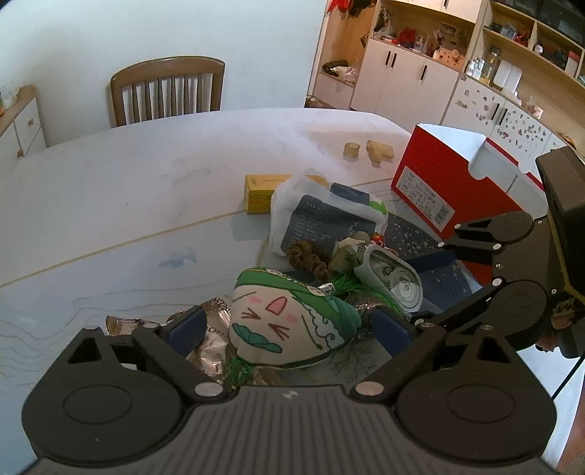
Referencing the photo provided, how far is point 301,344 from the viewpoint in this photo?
0.132m

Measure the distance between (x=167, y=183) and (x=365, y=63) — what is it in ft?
8.582

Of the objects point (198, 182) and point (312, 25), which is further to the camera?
point (312, 25)

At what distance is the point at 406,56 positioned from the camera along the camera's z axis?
69.73 inches

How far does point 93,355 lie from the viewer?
72 millimetres

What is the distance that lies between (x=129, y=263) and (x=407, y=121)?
2410 mm

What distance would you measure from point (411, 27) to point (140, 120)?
2.557 meters

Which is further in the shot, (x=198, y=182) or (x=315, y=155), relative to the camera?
(x=315, y=155)

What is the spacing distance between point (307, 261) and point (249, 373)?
0.377 feet

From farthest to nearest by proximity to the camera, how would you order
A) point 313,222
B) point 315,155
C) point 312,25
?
point 312,25 → point 315,155 → point 313,222

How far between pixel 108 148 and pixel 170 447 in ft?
1.475

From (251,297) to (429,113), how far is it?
91.14 inches

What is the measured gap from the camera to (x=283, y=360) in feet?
0.424

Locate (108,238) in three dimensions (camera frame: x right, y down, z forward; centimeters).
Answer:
(-18.5, -0.5, 23.5)

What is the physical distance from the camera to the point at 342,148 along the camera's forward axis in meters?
0.456

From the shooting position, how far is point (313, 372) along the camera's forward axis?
188mm

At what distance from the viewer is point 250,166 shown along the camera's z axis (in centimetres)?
36.2

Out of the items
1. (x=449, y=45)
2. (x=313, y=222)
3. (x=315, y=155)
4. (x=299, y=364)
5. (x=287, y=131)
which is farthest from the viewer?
(x=449, y=45)

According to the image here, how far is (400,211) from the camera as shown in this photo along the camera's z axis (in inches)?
13.95

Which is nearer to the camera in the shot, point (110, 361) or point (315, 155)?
point (110, 361)

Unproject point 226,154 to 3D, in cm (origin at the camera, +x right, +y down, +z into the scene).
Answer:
(-9.2, -13.0, 37.6)

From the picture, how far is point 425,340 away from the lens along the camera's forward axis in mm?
82

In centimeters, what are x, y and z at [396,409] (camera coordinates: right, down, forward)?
(2.4, 3.8, 5.0)
